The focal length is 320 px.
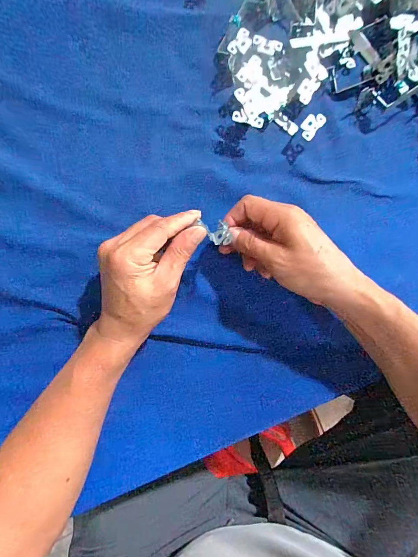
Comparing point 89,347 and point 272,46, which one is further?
point 272,46

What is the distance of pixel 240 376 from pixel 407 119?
38.1cm

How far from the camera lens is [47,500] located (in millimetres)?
275

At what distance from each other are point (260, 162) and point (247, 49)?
119 mm

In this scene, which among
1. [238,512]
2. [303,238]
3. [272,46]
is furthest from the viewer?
[238,512]

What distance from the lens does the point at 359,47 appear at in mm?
385

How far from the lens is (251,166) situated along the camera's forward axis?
0.376 m

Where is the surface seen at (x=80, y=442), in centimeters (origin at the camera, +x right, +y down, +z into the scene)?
(-11.6, 14.7, 28.8)

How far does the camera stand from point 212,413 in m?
0.395

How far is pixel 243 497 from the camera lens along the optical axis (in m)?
0.460

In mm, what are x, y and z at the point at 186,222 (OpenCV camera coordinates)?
(-20, -50, 289)

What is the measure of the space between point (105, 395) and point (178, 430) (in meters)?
0.127

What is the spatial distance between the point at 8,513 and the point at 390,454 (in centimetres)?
43.2

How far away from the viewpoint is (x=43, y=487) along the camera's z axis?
271mm

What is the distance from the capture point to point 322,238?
0.930 feet

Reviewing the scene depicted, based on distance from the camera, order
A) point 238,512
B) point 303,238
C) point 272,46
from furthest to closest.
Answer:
point 238,512, point 272,46, point 303,238

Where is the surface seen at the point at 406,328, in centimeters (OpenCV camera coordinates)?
(17.6, 4.4, 28.5)

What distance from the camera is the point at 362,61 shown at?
0.391 meters

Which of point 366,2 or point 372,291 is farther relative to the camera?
point 366,2

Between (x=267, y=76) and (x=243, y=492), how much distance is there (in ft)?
1.830

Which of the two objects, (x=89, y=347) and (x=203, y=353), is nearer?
(x=89, y=347)

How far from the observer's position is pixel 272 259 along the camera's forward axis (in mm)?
291

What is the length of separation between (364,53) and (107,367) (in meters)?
0.462
